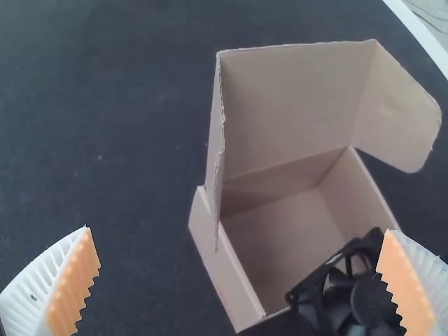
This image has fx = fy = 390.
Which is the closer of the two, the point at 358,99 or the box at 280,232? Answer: The point at 358,99.
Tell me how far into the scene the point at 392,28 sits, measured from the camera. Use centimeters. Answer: 77.6 centimeters.
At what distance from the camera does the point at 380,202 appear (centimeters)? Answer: 37.2 centimeters.
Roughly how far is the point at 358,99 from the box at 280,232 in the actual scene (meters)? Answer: 0.172 meters.
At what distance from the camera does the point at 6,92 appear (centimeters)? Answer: 43.7 centimeters.
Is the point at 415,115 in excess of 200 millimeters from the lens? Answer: Yes.
